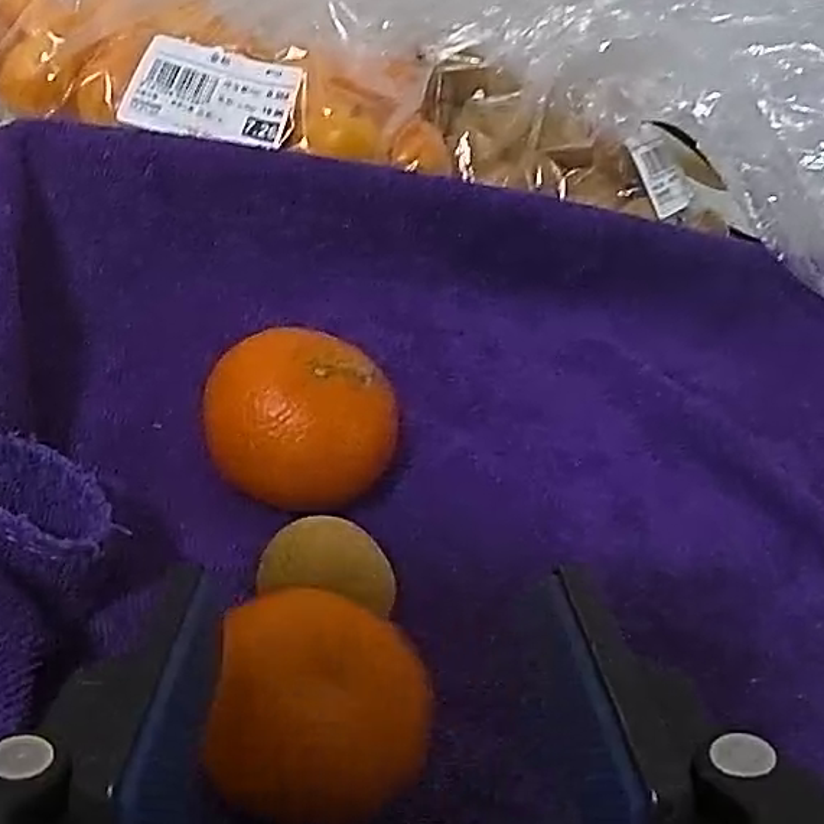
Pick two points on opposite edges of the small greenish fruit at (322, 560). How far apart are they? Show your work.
Physical span ≈ 2.5 cm
Opposite edges: (264, 550), (394, 573)
Apparent span = √((394 − 264)² + (573 − 550)²) = 132 px
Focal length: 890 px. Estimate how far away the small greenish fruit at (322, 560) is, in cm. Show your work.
Depth = focal length × physical span / apparent span = 890 × 2.5 / 132 = 16.9 cm
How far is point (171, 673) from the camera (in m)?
0.09
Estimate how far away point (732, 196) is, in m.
0.31
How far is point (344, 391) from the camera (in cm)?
18.2
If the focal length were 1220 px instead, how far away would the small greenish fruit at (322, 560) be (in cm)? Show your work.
Depth = focal length × physical span / apparent span = 1220 × 2.5 / 132 = 23.1 cm
